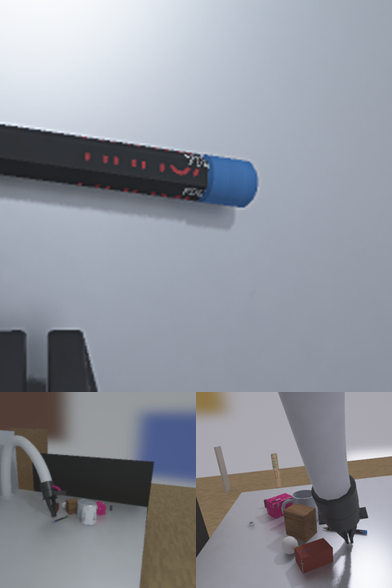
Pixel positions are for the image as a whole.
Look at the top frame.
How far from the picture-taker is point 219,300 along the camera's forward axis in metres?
0.141

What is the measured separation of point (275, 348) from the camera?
0.478ft

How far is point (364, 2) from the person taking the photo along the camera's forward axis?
16.8 centimetres

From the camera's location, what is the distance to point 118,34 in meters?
0.138

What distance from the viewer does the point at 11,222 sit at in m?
0.124
